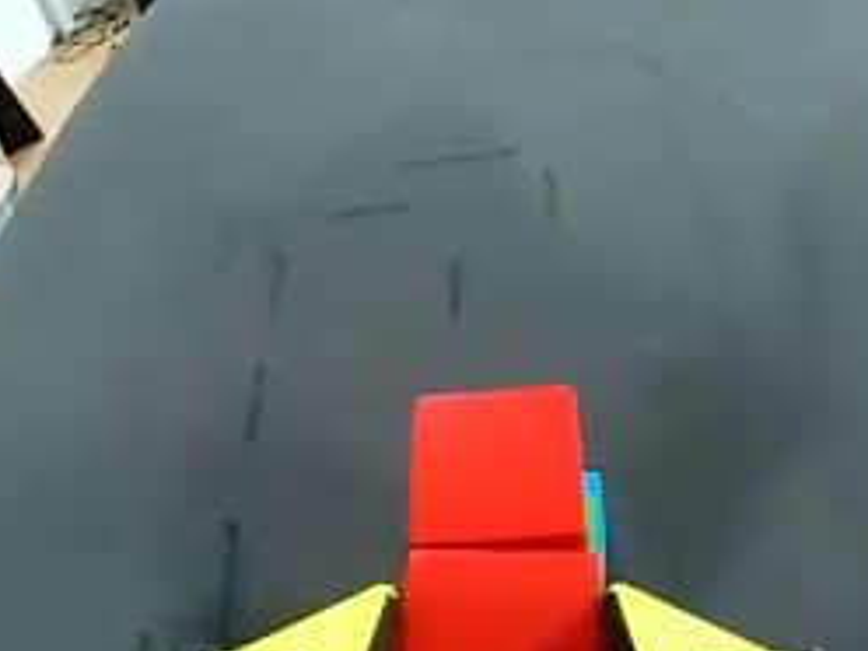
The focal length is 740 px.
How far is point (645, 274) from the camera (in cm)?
31.3
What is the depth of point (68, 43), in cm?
238.4
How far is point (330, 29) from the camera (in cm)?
49.4
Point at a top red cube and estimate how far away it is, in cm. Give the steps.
Location: (502, 449)
Edge pixels: (411, 469), (582, 469)
Apparent span = 582 - 411 = 171 px
Physical span ≈ 3.0 cm
Distance = focal length × physical span / apparent span = 740 × 3.0 / 171 = 13.0 cm
